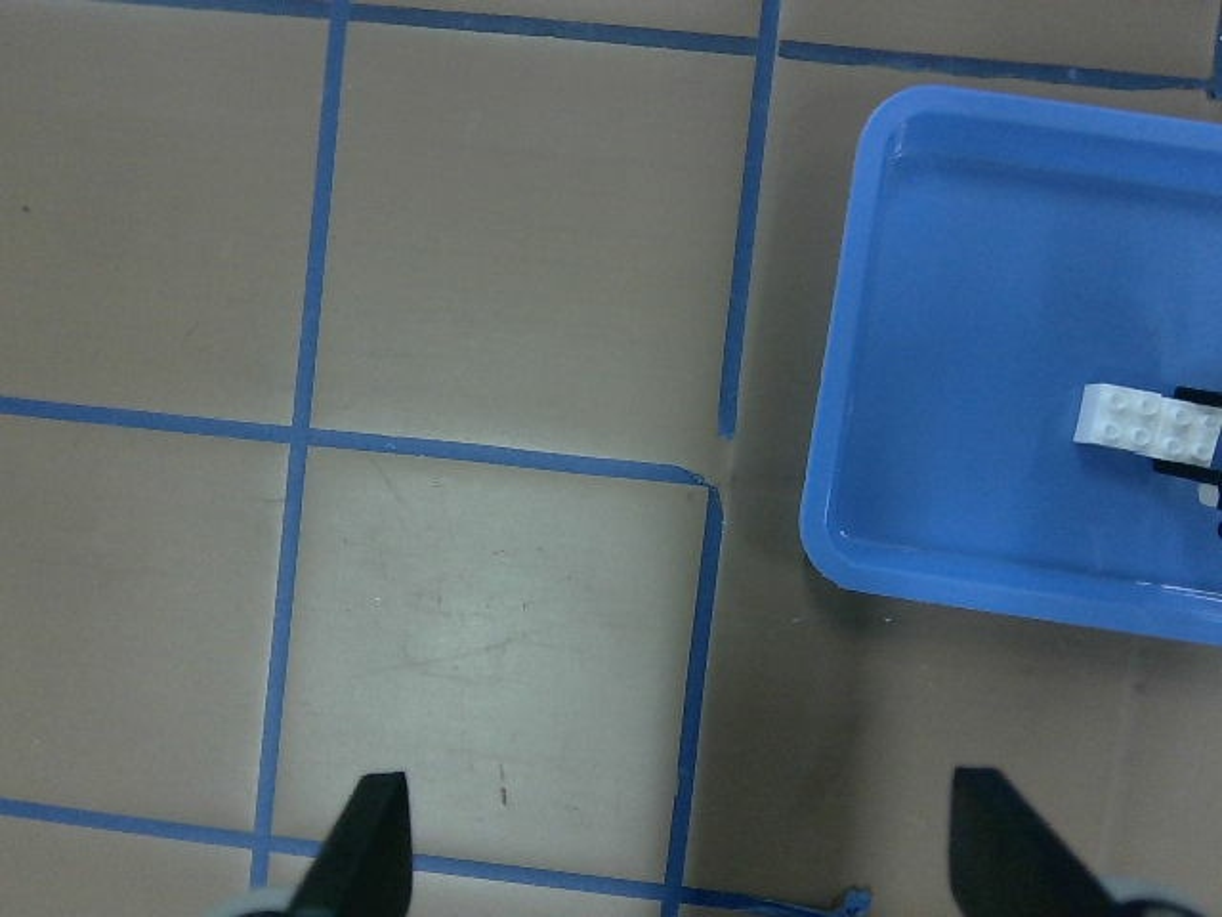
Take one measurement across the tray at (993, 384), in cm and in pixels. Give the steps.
True size ≈ 26.6 cm
Edges: (1005, 613), (1078, 105)
Size in pixels = √((1078 − 1005)² + (613 − 105)²) = 513 px
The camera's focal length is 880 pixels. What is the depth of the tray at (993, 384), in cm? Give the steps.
Distance from the camera = focal length × true size ÷ size in pixels = 880 × 26.6 ÷ 513 = 45.6 cm
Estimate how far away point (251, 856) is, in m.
0.522
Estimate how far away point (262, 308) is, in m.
0.512
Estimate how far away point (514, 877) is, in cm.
51.4
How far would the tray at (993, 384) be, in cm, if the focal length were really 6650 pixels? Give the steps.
Distance from the camera = focal length × true size ÷ size in pixels = 6650 × 26.6 ÷ 513 = 344.8 cm
